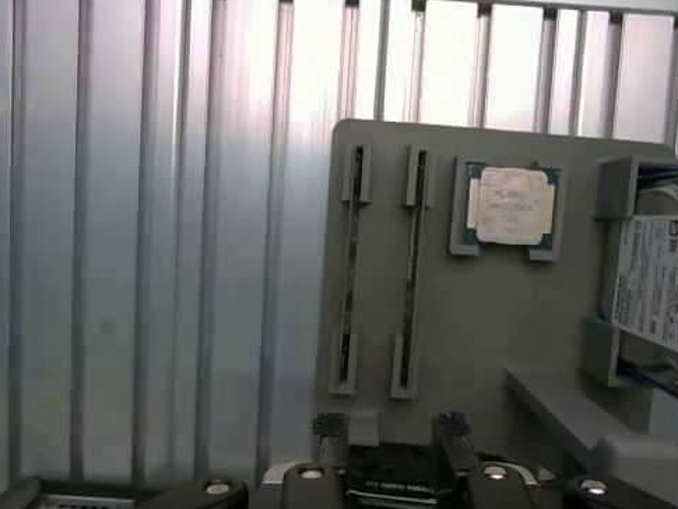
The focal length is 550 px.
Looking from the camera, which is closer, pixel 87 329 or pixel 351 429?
pixel 351 429

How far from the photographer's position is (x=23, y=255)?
13.68 inches

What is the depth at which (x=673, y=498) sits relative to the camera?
0.641ft

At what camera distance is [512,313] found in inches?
12.97

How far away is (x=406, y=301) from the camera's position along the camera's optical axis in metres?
0.33

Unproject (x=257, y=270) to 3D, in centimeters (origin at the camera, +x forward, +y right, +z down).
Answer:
(34.1, -5.0, 1.0)

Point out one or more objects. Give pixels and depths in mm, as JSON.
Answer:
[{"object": "ram", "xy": [355, 262], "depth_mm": 332}, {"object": "bench", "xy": [126, 270], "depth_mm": 345}, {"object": "grey tray", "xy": [474, 326], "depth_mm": 331}]

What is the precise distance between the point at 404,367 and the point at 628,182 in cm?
16.0

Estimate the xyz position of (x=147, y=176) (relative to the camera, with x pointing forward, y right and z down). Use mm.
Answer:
(342, -117, -47)

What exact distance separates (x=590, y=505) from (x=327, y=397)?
25.2 cm

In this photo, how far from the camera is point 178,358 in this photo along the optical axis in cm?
34.7

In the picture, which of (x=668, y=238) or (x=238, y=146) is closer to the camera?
(x=668, y=238)

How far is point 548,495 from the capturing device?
10.1 cm

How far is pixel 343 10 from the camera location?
333 mm

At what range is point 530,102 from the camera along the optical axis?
33.0cm

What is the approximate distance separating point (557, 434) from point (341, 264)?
15.1cm

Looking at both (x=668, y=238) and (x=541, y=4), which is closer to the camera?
(x=668, y=238)

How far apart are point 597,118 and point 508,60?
65mm
